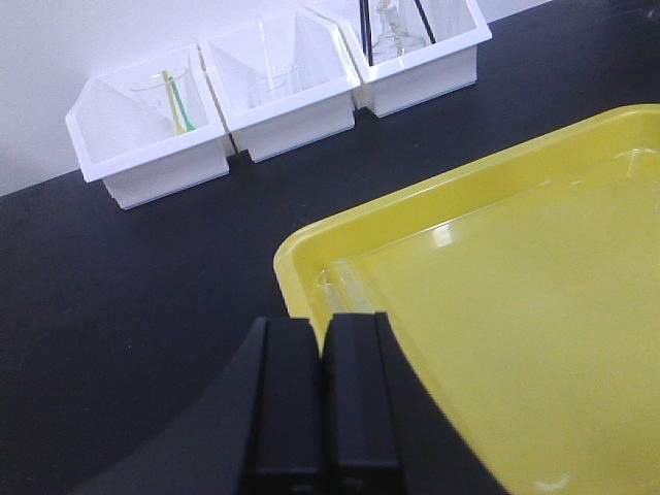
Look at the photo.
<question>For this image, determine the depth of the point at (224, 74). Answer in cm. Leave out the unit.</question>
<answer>71.9</answer>
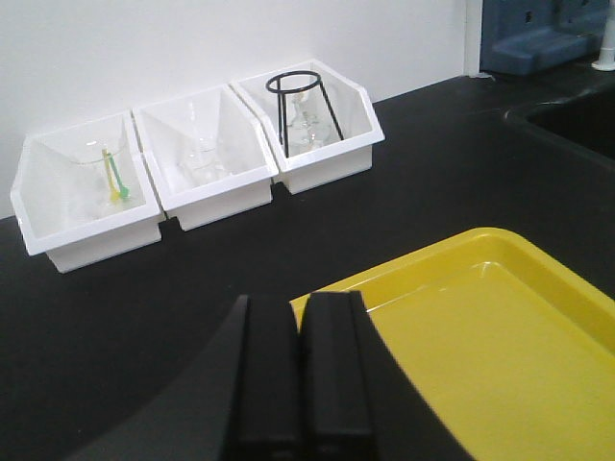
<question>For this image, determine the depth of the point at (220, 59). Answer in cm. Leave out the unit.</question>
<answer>75.4</answer>
